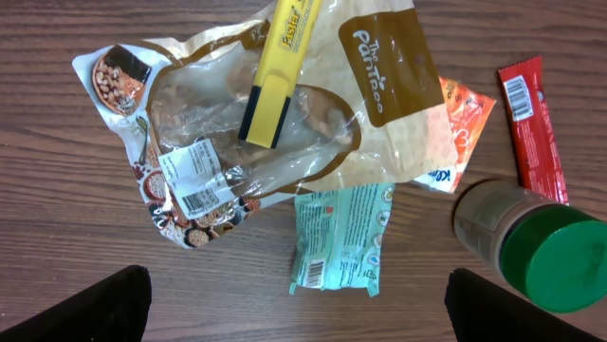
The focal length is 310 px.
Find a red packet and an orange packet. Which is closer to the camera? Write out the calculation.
Red packet: pixel (541, 169), depth ~ 24.8 cm
Orange packet: pixel (470, 104), depth ~ 21.6 cm
Compare the depths: 21.6 < 24.8
Answer: orange packet
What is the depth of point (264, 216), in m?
0.253
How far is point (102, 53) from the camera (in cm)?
18.4
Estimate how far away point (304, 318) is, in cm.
28.3
